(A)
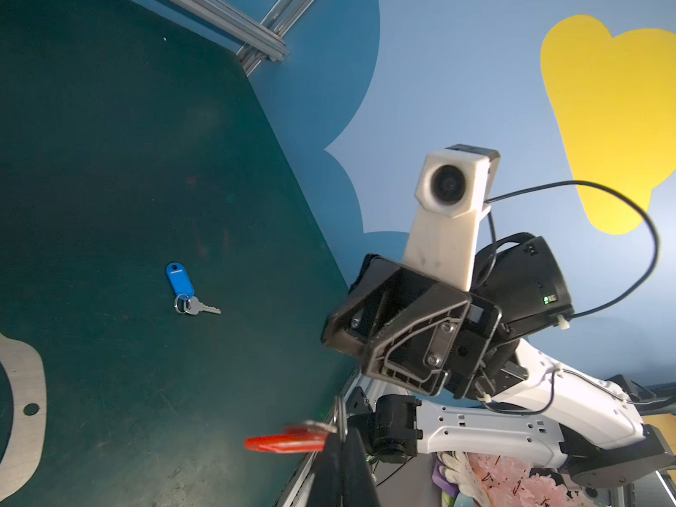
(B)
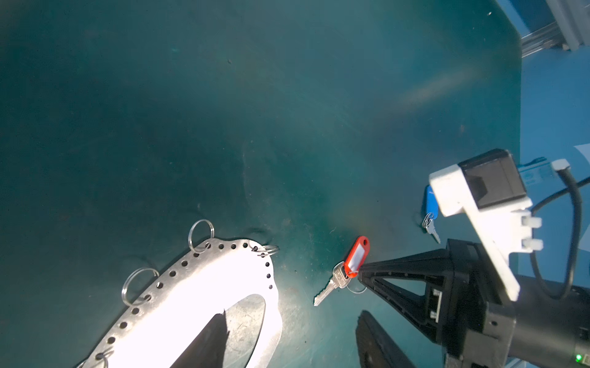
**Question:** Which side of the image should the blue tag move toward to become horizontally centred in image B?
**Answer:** left

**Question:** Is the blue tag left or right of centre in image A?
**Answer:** left

